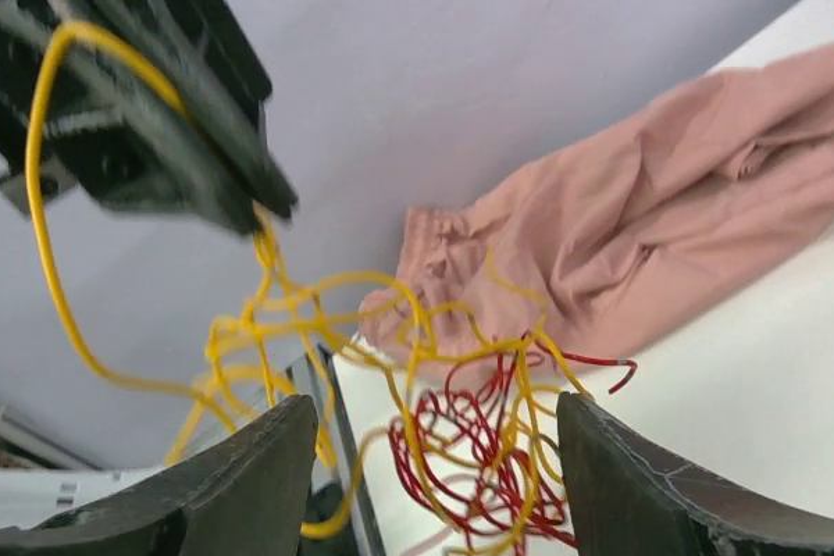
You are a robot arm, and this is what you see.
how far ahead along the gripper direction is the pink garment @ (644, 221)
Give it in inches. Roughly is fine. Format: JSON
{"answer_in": 12}
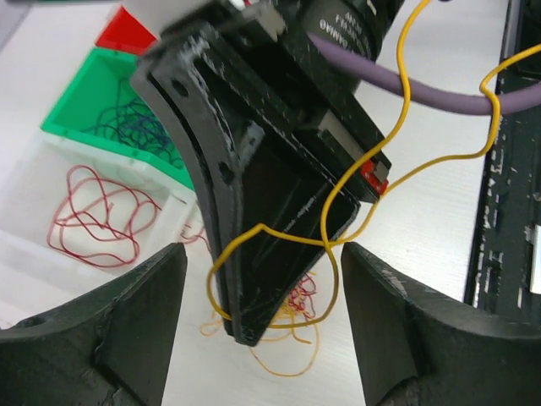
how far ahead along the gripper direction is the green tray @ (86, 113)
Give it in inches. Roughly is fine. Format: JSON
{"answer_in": 11}
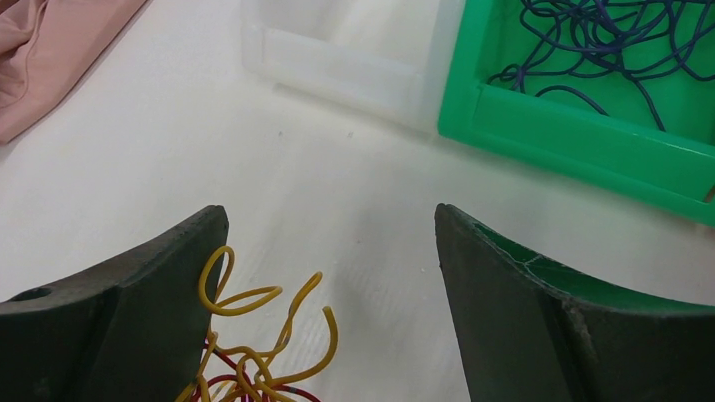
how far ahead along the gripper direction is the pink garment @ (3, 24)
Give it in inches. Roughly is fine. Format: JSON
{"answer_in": 8}
